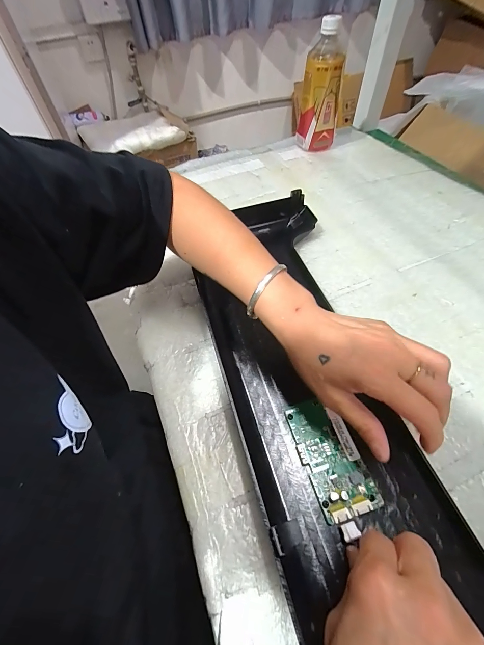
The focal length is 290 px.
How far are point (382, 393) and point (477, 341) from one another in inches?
7.90

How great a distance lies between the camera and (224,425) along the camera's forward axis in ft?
0.907

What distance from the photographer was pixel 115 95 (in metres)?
1.401

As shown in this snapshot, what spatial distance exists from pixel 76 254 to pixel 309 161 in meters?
0.497

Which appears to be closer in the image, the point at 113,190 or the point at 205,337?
the point at 113,190

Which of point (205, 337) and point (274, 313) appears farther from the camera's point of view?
point (205, 337)

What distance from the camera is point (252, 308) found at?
0.257m

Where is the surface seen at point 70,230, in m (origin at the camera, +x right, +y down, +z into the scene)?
(-0.126, -0.068, 0.213)

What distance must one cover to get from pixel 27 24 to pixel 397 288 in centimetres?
181.1

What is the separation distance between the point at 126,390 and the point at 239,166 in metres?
0.459

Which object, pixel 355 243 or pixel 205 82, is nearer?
pixel 355 243

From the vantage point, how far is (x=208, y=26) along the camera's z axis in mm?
1275

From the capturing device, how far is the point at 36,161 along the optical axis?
193 mm

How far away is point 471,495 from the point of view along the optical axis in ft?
0.763

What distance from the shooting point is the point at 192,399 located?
29.1 cm

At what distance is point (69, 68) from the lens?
129.9cm

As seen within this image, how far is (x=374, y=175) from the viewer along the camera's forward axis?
1.696 feet

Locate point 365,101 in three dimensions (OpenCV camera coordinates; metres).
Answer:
(0.323, -0.578, 0.759)

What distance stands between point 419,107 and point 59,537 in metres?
1.908

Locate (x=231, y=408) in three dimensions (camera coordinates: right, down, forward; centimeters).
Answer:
(-1.1, 8.5, 28.4)

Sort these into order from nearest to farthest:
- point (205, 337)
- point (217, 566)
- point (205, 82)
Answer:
point (217, 566), point (205, 337), point (205, 82)

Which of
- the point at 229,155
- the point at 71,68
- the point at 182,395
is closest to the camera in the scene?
the point at 182,395

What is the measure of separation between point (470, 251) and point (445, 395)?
299mm
